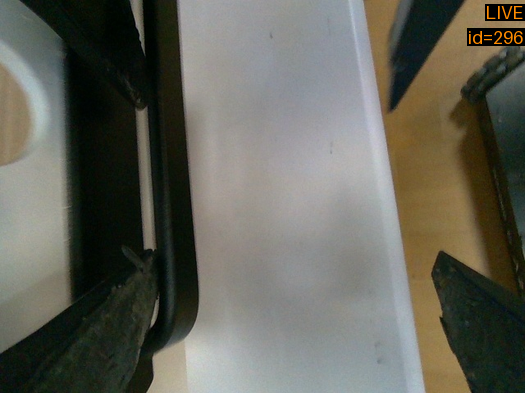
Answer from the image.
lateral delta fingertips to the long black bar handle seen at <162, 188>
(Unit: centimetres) Left by 3.7 cm.
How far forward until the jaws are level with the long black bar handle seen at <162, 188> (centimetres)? 0.6 cm.
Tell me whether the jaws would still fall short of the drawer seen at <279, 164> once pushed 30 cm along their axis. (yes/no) No.
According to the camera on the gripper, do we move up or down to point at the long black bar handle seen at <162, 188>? Up.
